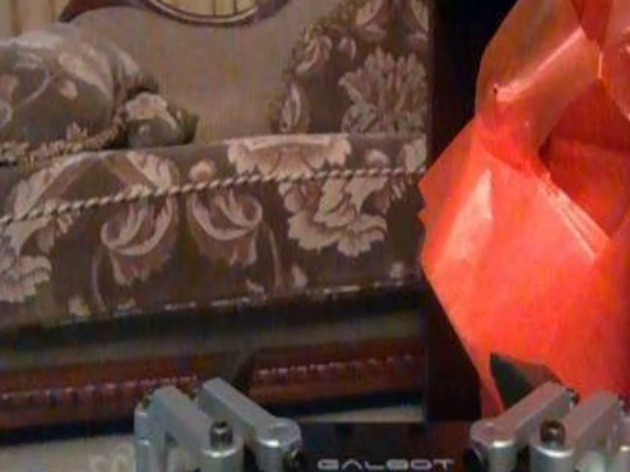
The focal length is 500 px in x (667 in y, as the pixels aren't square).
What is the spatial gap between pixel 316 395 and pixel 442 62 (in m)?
0.645

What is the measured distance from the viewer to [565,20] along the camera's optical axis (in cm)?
21.6

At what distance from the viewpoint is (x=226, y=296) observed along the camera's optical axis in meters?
0.908

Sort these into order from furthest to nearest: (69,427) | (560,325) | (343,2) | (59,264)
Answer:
(343,2) → (69,427) → (59,264) → (560,325)

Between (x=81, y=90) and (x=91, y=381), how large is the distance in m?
0.463

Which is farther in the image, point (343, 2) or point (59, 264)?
point (343, 2)

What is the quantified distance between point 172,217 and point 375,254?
0.371m

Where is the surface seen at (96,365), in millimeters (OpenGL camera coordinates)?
(-436, -193, -1023)

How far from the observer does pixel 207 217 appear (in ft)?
2.954

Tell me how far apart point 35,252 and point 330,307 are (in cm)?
54.5

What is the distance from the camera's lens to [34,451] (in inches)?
42.23

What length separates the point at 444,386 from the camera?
670mm

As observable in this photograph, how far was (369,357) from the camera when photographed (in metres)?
1.051

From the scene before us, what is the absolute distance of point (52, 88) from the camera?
3.402ft

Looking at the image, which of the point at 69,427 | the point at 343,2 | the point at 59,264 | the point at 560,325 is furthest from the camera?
the point at 343,2

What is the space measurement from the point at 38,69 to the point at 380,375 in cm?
86.6

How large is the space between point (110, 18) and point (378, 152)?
1.224 m

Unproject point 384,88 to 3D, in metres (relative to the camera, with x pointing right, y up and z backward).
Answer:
(0.213, 0.334, -1.465)

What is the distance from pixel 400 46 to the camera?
58.62 inches

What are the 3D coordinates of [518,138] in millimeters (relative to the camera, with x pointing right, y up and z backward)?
(101, 36, -236)

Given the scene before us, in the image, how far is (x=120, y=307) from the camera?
2.975ft

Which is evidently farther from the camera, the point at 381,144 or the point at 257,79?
the point at 257,79
